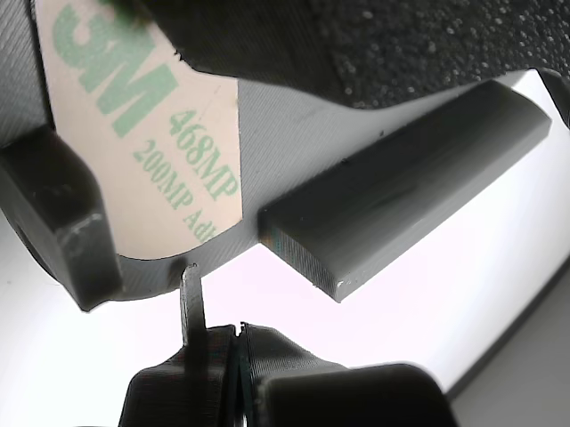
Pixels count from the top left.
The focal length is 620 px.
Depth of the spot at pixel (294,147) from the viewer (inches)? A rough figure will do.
4 inches
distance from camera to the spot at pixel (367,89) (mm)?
61 millimetres
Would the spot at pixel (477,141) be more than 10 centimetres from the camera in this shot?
Yes
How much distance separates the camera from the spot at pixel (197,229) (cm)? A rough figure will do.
10 centimetres
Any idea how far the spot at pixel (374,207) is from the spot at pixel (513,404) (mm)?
647 millimetres
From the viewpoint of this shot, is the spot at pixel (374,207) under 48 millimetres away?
No
